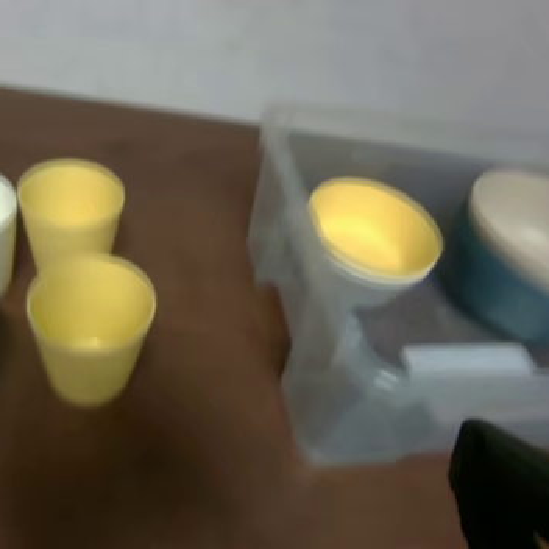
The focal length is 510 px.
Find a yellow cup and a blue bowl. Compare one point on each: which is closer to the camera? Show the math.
Yellow cup: pixel (91, 293), depth ≈ 34.3 cm
Blue bowl: pixel (537, 317), depth ≈ 41.2 cm
Depths: 34.3 < 41.2
Answer: yellow cup
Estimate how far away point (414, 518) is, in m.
0.34
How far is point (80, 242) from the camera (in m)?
0.36
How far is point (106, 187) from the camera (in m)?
0.39
